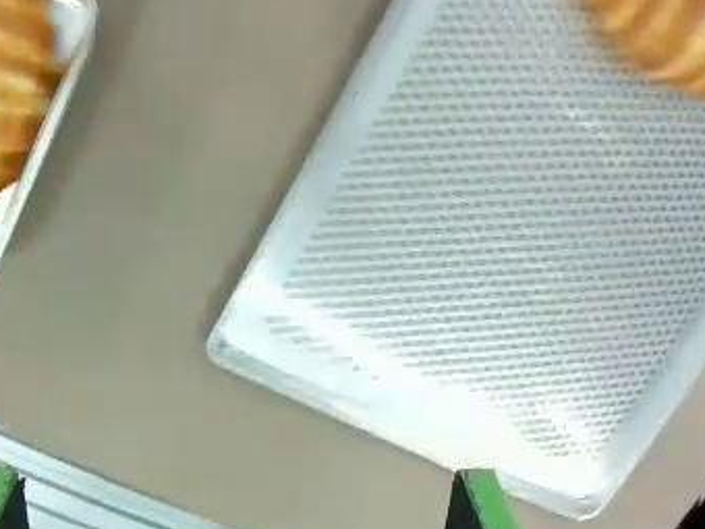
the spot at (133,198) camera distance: 0.401 m.
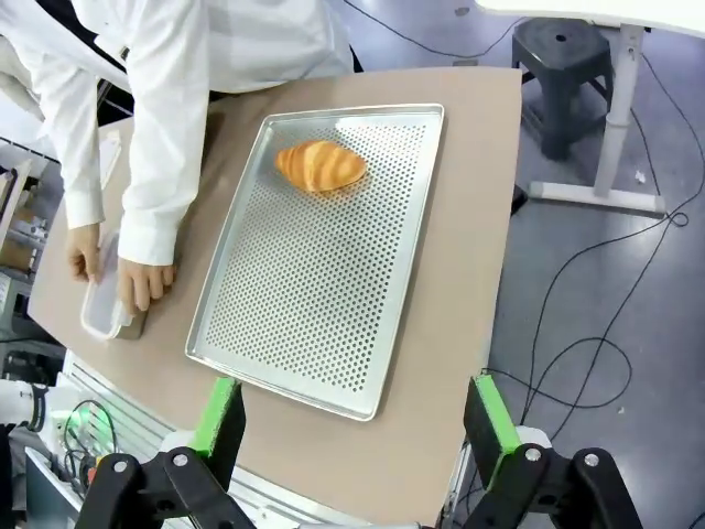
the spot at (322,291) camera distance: 0.493 m.
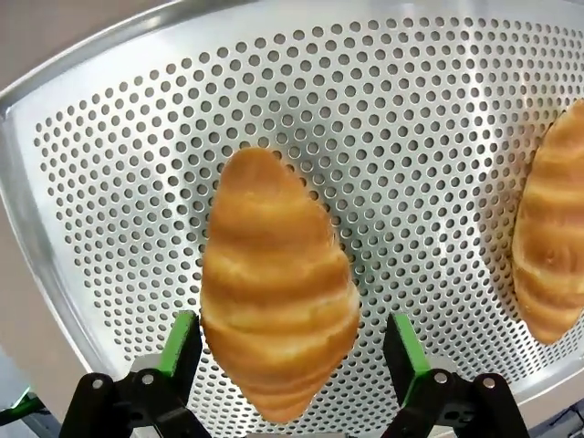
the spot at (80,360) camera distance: 0.170 m.
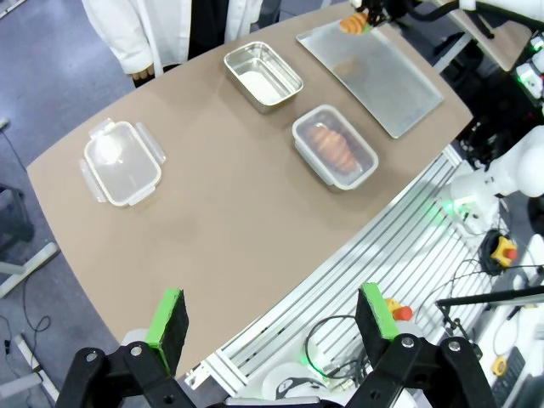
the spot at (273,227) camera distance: 0.642 m.
